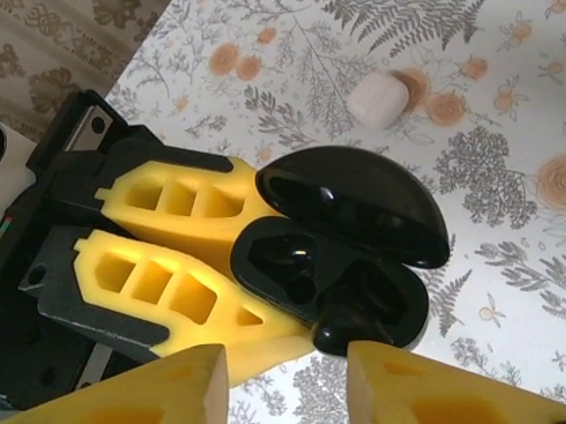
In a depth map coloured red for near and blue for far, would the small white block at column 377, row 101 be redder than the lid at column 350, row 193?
no
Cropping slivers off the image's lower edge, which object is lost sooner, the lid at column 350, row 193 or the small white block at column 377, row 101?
the lid
